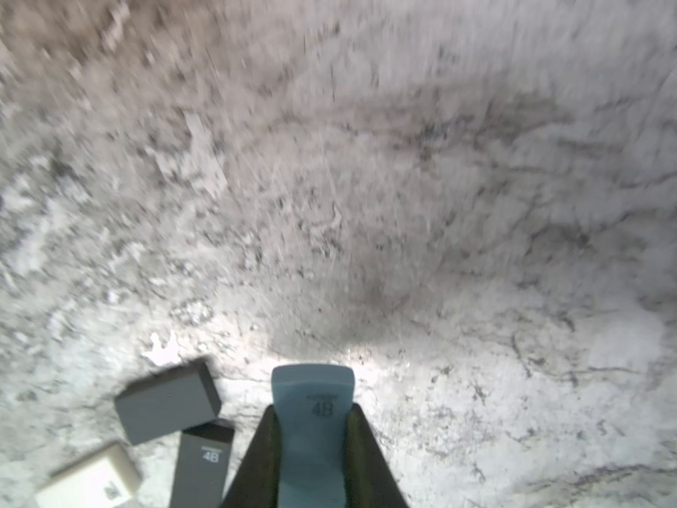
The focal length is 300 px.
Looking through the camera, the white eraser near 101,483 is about 14.6 cm away.
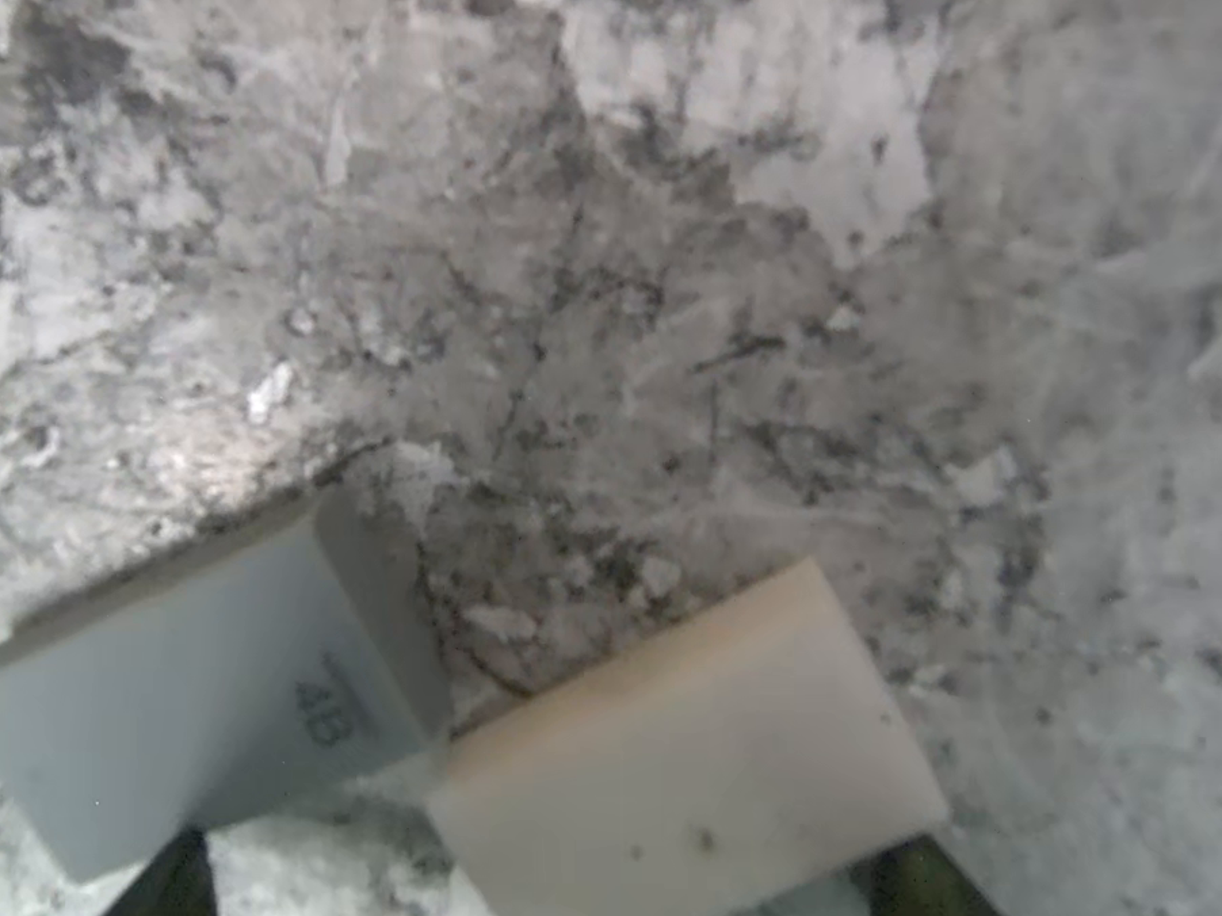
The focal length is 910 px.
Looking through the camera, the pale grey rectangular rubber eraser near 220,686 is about 8.8 cm away.
